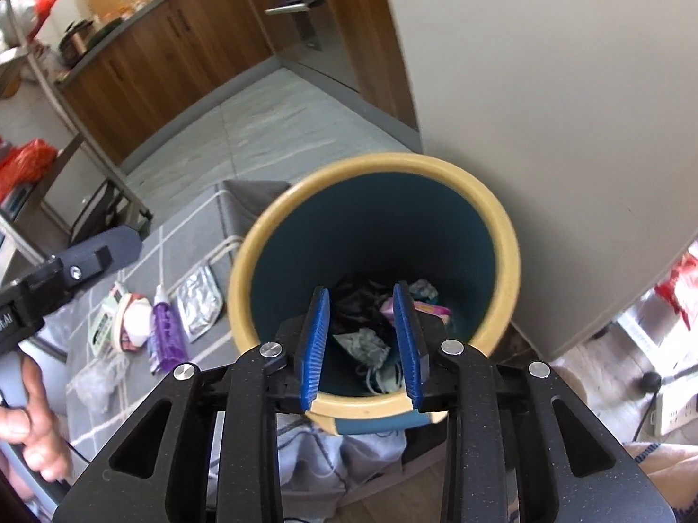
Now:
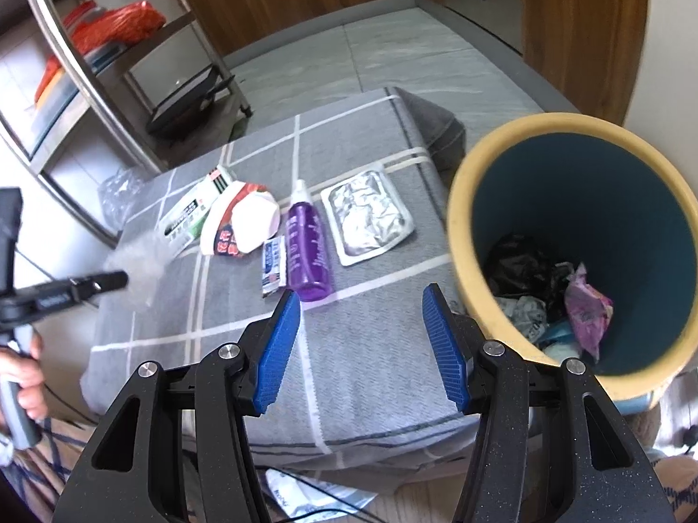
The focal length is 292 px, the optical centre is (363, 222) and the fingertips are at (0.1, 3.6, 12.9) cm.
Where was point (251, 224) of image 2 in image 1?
[136, 325]
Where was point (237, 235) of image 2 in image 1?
[130, 335]
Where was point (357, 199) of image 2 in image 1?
[191, 292]
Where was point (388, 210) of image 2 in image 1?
[208, 296]
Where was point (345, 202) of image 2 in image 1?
[185, 295]
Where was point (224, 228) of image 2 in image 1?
[123, 332]
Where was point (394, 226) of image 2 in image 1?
[212, 307]
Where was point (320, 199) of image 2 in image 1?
[175, 296]
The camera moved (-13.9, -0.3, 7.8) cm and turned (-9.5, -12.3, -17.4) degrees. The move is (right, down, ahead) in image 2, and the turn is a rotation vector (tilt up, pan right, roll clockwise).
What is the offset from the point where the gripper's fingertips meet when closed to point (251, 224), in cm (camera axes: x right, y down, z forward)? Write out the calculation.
Same point in image 1: (136, 325)
Lens distortion: too large to triangulate
Estimated depth: about 26.9 cm
Right of the camera: about -10.8 cm
Down from the camera: about 0.3 cm
Offset = (right, down, depth) - fingertips = (-10.8, 0.3, 26.9) - (0.1, 3.6, 12.9) = (-10.9, -3.3, 14.0) cm
Between the fingers? no
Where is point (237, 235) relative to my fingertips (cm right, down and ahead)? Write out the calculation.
Same point in image 1: (130, 335)
Lens distortion: too large to triangulate
Estimated depth: about 26.4 cm
Right of the camera: about -12.1 cm
Down from the camera: about 1.3 cm
Offset = (right, down, depth) - fingertips = (-12.1, 1.3, 26.4) - (0.1, 3.6, 12.9) = (-12.2, -2.3, 13.5) cm
Between the fingers? no
